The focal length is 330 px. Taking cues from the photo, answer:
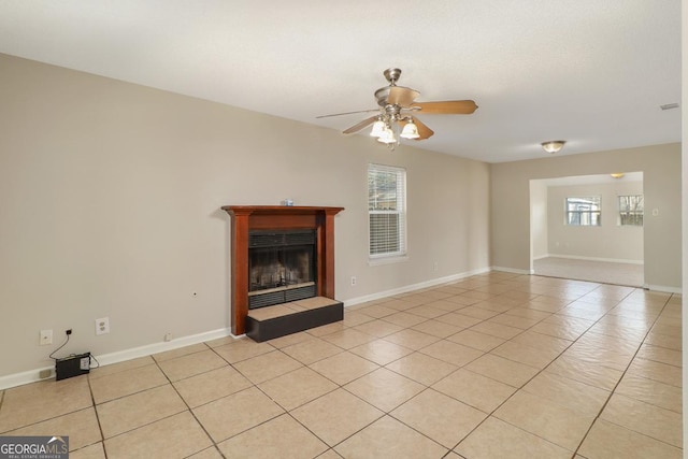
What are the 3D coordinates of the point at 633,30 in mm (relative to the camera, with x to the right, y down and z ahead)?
(1875, -1287, 2105)

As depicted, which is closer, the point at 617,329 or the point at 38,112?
the point at 38,112

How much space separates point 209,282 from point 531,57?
3.51m

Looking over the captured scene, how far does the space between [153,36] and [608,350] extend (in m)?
4.54

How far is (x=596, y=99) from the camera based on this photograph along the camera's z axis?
11.1 feet

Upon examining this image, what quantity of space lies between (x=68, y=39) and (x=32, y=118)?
74cm

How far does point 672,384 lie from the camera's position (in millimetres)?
2404

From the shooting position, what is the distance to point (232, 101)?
3387mm

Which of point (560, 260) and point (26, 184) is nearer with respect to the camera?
point (26, 184)

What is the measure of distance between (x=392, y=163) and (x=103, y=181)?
3.82 m

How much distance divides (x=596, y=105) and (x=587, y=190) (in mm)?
6970

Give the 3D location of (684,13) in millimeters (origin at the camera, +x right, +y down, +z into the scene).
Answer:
(933, -593, 893)

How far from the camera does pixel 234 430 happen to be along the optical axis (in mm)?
1938

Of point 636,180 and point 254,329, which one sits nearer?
point 254,329

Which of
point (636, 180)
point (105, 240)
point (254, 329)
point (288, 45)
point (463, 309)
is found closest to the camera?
point (288, 45)

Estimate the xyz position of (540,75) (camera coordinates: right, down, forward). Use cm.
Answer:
(168, -132, 279)

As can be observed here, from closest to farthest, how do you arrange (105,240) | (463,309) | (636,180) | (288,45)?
(288,45) < (105,240) < (463,309) < (636,180)

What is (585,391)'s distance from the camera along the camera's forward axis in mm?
2324

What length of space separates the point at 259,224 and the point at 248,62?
1.70m

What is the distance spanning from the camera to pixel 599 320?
391cm

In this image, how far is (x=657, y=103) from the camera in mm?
3479

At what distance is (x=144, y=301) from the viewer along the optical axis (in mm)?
3008

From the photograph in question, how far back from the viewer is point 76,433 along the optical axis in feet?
6.26
